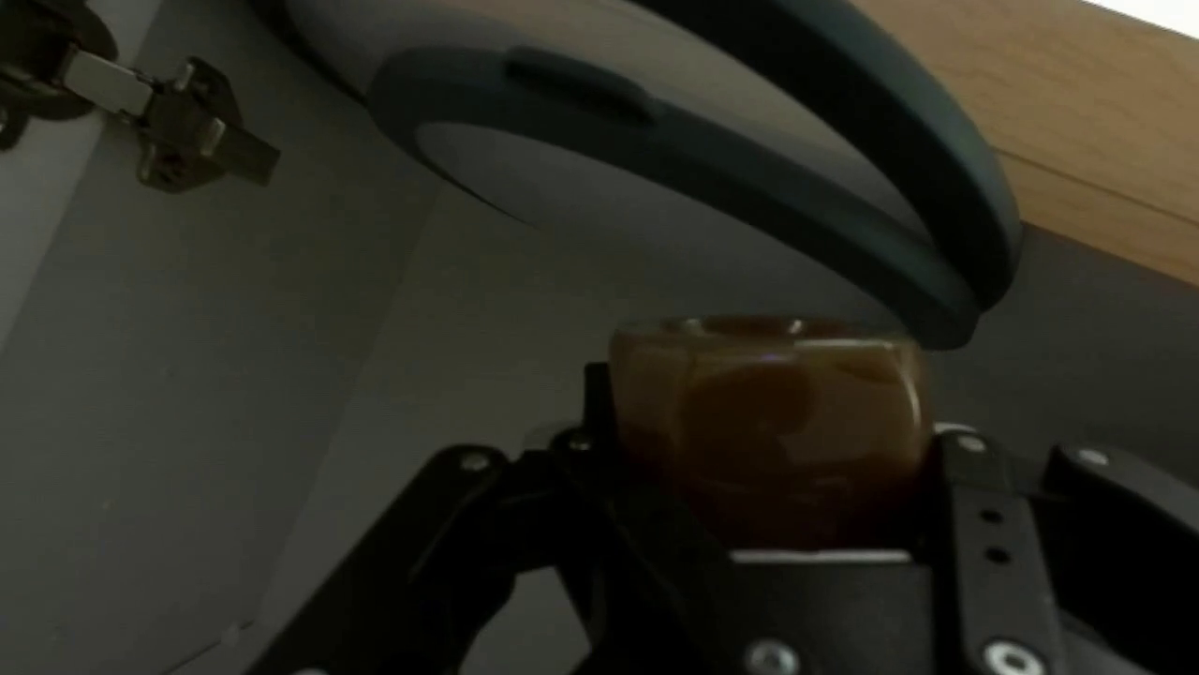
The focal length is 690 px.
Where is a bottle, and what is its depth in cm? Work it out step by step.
Position in the image: (796, 403)
Endpoints: (618, 431), (931, 431)
Apparent size = 931 - 618 = 313 px
True size ≈ 5.5 cm
Distance from the camera = focal length * true size / apparent size = 690 * 5.5 / 313 = 12.1 cm
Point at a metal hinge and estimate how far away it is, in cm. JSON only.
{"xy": [197, 132], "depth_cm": 24.5}
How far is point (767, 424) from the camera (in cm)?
11.9
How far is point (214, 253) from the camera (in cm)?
31.0
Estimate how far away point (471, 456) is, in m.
0.117
